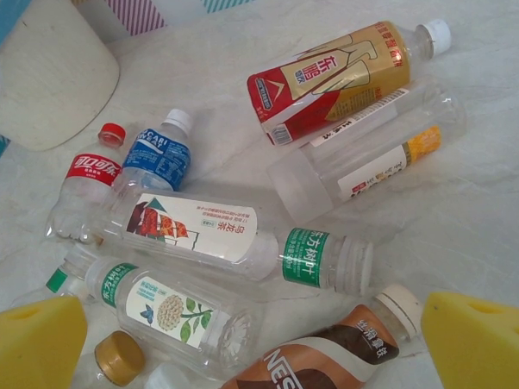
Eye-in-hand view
> To center the flower-labelled bottle at (169, 313) on the gripper's axis, what sideways and vertical motion is required (metres)?
left 0.057 and down 0.117
> To get the loose gold cap at (117, 357) straight ahead of the gripper, up or down in its camera view?
down
> Find the gripper displacement, left-right and up-down in the camera view, that aligns it with the brown-labelled bottle at (328, 359). [metres]
right 0.046 and down 0.107
> How far in the gripper's pointing direction does the brown-labelled bottle at (328, 359) lie beyond the fingertips (metres)? Just the number.
0.064
> How far should I advance the hand so its fingertips are level with the loose gold cap at (117, 357) (metres)? Just the number.
0.106
> How far back from the lens is the flower-labelled bottle at (169, 313) (metres)? Just the number.
0.241
> To get my fingers lined up with the loose gold cap at (117, 357), which way and how far do I move sideways (metres)?
left 0.102
